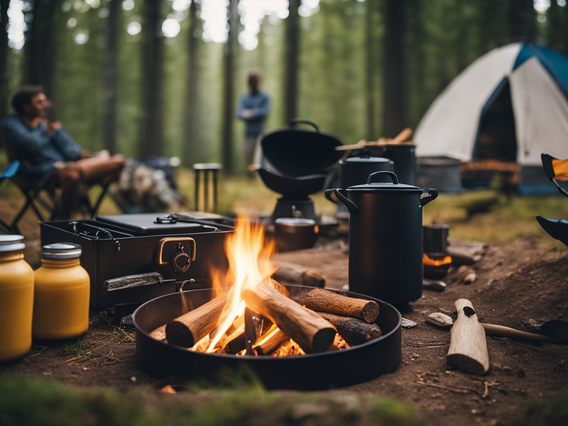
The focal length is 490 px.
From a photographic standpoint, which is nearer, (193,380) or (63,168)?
(193,380)

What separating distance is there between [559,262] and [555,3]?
14783mm

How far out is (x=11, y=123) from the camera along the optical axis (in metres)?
4.30

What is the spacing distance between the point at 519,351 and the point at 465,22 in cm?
1666

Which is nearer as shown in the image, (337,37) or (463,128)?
(463,128)

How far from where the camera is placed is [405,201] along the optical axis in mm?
2571

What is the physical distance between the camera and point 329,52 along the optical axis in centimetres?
2047

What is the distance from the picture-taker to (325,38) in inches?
803

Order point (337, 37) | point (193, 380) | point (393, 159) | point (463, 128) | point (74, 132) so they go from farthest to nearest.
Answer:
point (337, 37) → point (74, 132) → point (463, 128) → point (393, 159) → point (193, 380)

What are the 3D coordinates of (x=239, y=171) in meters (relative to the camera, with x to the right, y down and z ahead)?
(-1.85, -1.74, 20.55)

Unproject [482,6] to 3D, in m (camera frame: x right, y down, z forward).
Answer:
(6.08, -6.32, 14.94)

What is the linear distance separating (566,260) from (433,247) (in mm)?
859

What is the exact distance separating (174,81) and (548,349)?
24.0m

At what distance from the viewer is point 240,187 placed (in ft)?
30.4

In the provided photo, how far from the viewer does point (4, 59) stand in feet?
22.1

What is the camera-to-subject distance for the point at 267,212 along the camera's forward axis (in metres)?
5.65

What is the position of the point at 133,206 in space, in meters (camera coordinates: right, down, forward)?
(-2.05, -0.09, 6.66)

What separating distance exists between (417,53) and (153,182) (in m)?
13.4

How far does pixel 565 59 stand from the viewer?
302 inches

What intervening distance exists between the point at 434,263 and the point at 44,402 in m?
2.90

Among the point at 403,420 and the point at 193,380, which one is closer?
the point at 403,420

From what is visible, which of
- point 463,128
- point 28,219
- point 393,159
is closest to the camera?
point 393,159

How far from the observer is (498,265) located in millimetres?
3722
